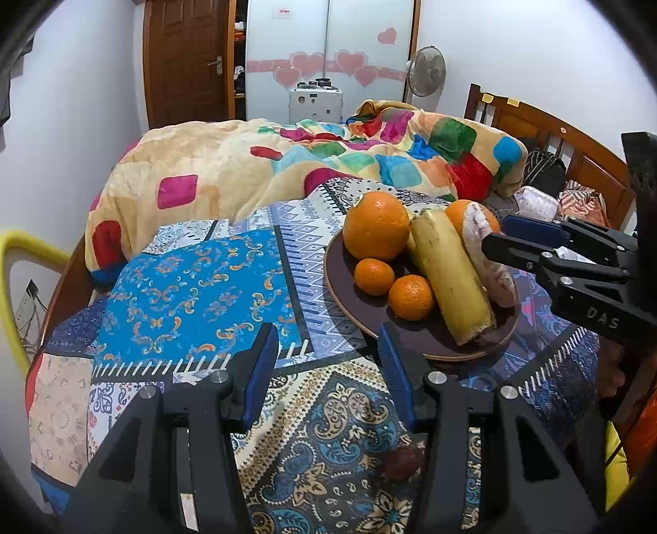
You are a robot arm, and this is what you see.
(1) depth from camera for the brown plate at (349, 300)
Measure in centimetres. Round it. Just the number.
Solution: 20
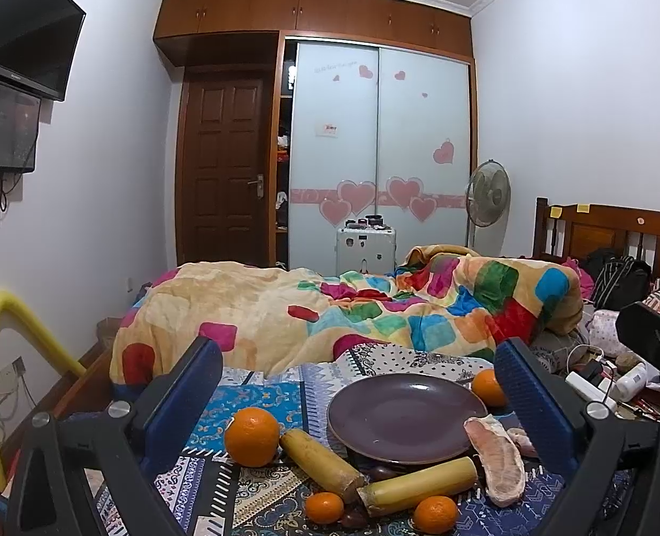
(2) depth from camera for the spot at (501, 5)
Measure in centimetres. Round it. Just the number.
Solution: 159
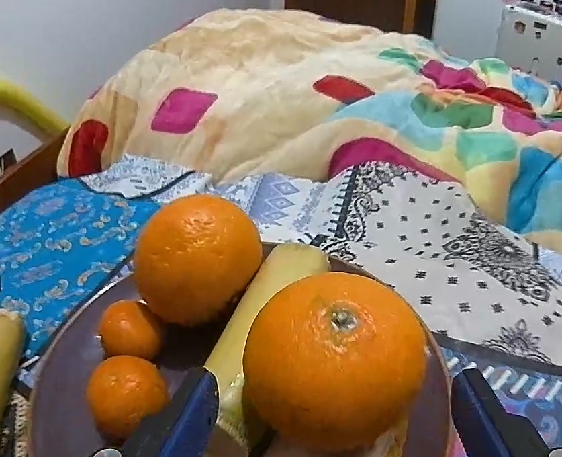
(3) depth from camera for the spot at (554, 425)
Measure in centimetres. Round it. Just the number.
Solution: 15
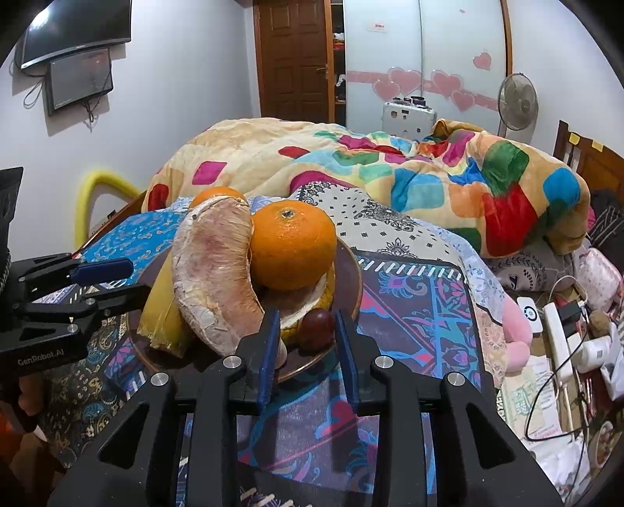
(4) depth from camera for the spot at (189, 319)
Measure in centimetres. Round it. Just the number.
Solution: 11
